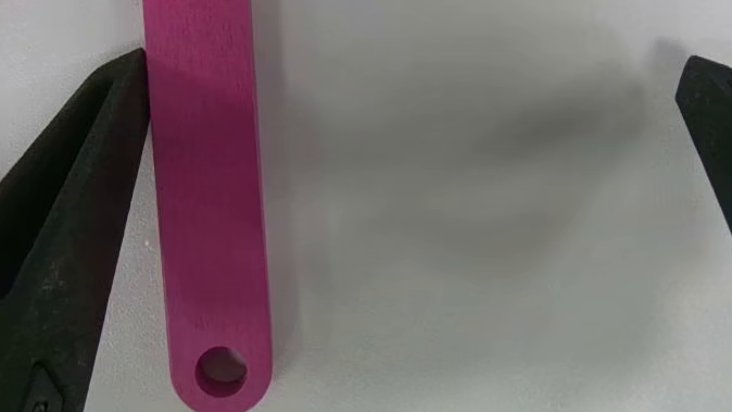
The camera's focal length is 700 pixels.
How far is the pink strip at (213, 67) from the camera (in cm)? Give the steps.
Actual span ≈ 1.7 cm
Opposite edges: (148, 72), (254, 65)
Span in the image = √((254 - 148)² + (72 - 65)²) = 106 px
Depth = focal length · actual span / span in the image = 700 · 1.7 / 106 = 11.2 cm
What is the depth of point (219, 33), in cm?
11.2
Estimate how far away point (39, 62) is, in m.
0.125
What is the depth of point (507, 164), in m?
0.131
